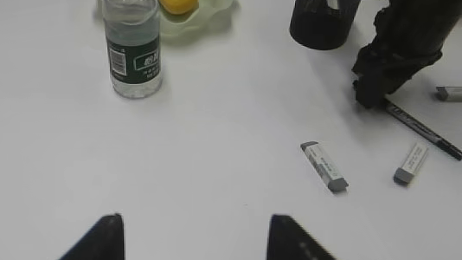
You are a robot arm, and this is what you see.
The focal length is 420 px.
In image coordinates where x increases rightward, what sign, negative or positive, does the horizontal displacement from the grey-and-white eraser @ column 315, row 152 to the bottle @ column 130, row 5 have?
A) positive
B) negative
B
Using only one horizontal arrow key, which one, right or left, walks a crosshair from the bottle @ column 130, row 5 onto the grey-and-white eraser?
A) left
B) right
B
If pixels are streamed from the bottom row upward, does the bottle @ column 130, row 5 arrive before the grey-and-white eraser?
A) yes
B) no
B
